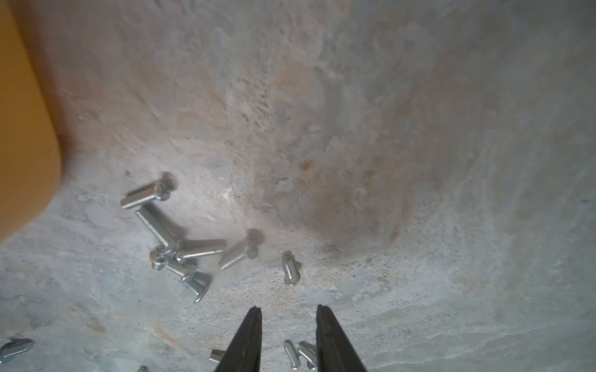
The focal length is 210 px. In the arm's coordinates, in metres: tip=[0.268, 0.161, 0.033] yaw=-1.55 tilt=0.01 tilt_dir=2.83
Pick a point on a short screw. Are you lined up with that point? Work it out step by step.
Short screw: at (158, 192)
Going straight down, the gripper lands at: (290, 275)
Gap right in the picture ≈ -0.055 m
Gap up in the picture ≈ 0.051 m
Picture right, in the arm's axes = (cos(yaw), sin(yaw)) = (cos(-1.55), sin(-1.55)) = (0.021, -1.000)
Picture up, in the arm's axes = (-sin(yaw), cos(yaw)) = (1.000, 0.021)
Move = gap right * picture right + gap up * picture up = -0.055 * (0.021, -1.000) + 0.051 * (1.000, 0.021) = (0.050, 0.056) m
Target = tip + move = (0.268, 0.161) + (0.050, 0.056) = (0.318, 0.217) m
Distance to move = sqrt(0.050^2 + 0.056^2) = 0.075 m
Lined up (within 0.02 m)? 0.075 >= 0.02, so no
